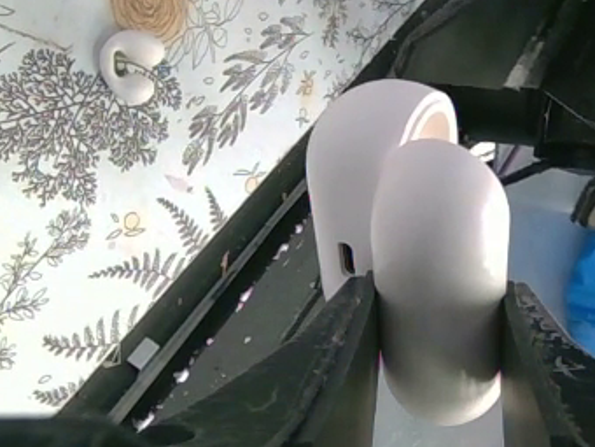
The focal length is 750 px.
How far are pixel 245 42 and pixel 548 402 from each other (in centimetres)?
30.5

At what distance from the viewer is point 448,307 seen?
0.401ft

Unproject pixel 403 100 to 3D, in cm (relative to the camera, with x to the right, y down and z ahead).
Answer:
(1.9, -2.2, 13.2)

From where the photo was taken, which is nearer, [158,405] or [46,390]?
[46,390]

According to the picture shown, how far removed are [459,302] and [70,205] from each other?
0.699 ft

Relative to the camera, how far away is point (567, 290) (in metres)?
0.836

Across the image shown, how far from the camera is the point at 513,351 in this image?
0.345ft

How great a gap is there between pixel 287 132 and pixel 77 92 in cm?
12.5

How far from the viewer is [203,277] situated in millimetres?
372

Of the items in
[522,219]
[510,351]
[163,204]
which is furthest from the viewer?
[522,219]

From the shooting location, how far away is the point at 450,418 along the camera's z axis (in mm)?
136

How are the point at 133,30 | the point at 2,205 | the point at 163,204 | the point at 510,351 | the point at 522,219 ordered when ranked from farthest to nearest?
the point at 522,219 → the point at 163,204 → the point at 133,30 → the point at 2,205 → the point at 510,351

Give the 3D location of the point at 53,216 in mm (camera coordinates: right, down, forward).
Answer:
(-87, -3, 298)

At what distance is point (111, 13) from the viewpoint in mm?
304

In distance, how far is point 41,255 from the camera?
0.296 metres

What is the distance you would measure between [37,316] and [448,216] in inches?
8.66

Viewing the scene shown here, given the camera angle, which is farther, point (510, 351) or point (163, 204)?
point (163, 204)

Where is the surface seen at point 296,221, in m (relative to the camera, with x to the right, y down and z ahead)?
(0.002, -0.001, 0.415)

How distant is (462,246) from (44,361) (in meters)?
0.226

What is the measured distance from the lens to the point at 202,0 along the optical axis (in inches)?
13.33

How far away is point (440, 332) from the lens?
12.5cm

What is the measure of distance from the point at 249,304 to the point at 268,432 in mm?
317
